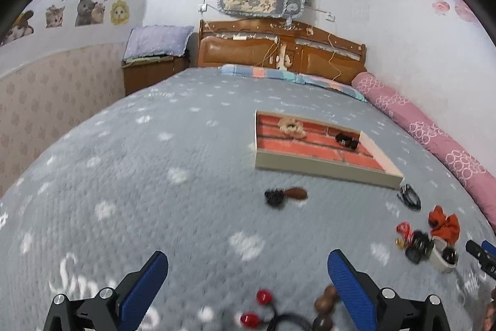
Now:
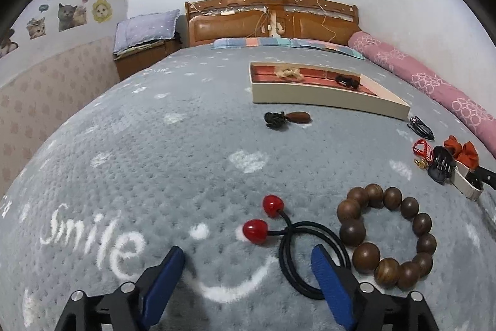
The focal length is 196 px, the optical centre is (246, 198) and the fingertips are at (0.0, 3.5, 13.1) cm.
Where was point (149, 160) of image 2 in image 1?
[155, 229]
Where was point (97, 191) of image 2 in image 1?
[106, 253]
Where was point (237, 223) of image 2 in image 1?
[235, 310]
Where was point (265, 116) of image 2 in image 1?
[265, 193]
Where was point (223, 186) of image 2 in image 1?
[223, 273]
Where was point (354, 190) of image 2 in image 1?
[331, 287]
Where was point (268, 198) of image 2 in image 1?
[261, 293]
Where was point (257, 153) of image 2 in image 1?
[255, 237]
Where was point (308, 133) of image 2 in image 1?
[302, 213]
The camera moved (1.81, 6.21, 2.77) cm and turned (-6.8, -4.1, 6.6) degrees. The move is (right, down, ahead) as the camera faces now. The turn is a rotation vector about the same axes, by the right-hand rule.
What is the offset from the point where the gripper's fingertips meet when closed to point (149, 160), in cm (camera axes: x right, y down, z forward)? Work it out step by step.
Same point in image 1: (155, 229)
Lens distortion: too large to triangulate
Depth ≈ 19.0 cm
Right of the camera ≈ -10.4 cm
Down from the camera ≈ -4.0 cm
From the fingertips = (right, down, depth) - fingertips = (-10.4, -4.0, 19.0) - (0.0, 3.5, 13.1) = (-10.4, -7.5, 5.9) cm
Would the fingertips close on that exact spot? no
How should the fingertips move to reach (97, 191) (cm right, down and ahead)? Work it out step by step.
Same point in image 1: (106, 253)
Lens distortion: too large to triangulate
Depth ≈ 15.7 cm
Right of the camera ≈ -15.2 cm
Down from the camera ≈ -0.7 cm
From the fingertips = (right, down, depth) - fingertips = (-15.2, -0.7, 15.7) - (0.0, 3.5, 13.1) = (-15.2, -4.2, 2.6) cm
Would the fingertips close on that exact spot? no
